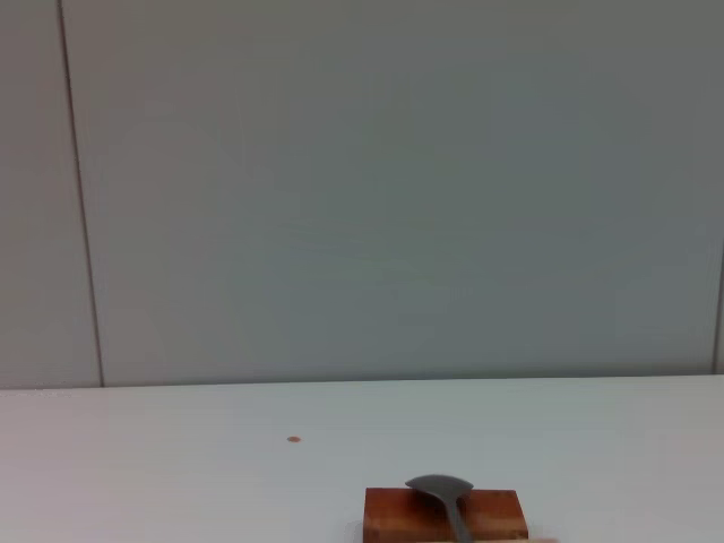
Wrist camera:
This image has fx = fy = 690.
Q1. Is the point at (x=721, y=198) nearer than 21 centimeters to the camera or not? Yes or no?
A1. no

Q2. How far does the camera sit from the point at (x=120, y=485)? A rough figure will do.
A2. Approximately 33 centimeters.

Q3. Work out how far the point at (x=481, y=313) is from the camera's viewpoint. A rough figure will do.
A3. Roughly 44 centimeters from the viewpoint.

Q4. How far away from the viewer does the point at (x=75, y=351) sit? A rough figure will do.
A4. 45 centimeters.

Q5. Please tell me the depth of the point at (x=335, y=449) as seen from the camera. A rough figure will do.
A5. Around 36 centimeters.

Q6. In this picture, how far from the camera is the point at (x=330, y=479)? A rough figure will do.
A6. The camera is 33 centimeters from the point at (x=330, y=479).

